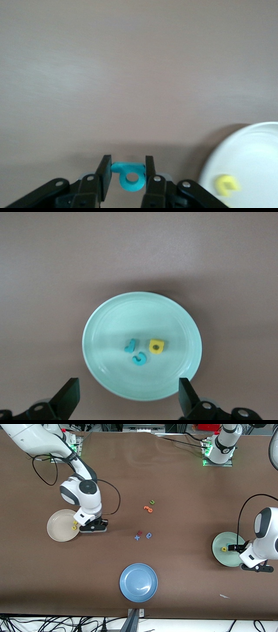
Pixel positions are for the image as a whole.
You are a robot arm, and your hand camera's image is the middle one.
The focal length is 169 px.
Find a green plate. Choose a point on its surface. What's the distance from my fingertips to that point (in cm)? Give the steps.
Where the fingertips would meet: at (129, 381), depth ≈ 16.4 cm
Green plate: at (104, 337), depth ≈ 29.6 cm
Forward = object depth − fingertip depth = 29.6 − 16.4 = 13.2 cm
Right of the fingertips ≈ -5.2 cm
Down from the fingertips ≈ -2.8 cm
Total distance = √(forward² + right² + down²) = √(13.2² + (-5.2)² + (-2.8)²) = 14.5 cm
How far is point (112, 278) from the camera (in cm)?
27.6
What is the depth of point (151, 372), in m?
0.308
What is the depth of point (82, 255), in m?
0.270
